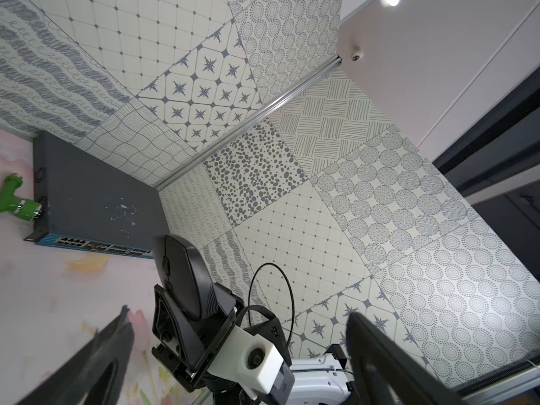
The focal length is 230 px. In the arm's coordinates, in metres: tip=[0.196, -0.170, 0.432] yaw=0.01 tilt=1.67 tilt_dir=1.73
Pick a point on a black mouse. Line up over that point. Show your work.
Black mouse: at (181, 266)
Spot straight below the gripper: below the picture
Gap right in the picture ≈ -0.001 m
Gap up in the picture ≈ 0.090 m
Picture right, in the arm's axes = (cos(yaw), sin(yaw)) = (cos(0.01), sin(0.01)) = (1.000, 0.010)
Picture up, in the arm's axes = (-sin(yaw), cos(yaw)) = (-0.010, 1.000)
Move = gap right × picture right + gap up × picture up = -0.001 × (1.000, 0.010) + 0.090 × (-0.010, 1.000) = (-0.002, 0.090) m
Target = tip + move = (0.196, -0.170) + (-0.002, 0.090) = (0.194, -0.080) m
Distance to move = √((-0.002)² + 0.090²) = 0.090 m
Lined up before moving (within 0.02 m)? 0.090 ≥ 0.02, so no
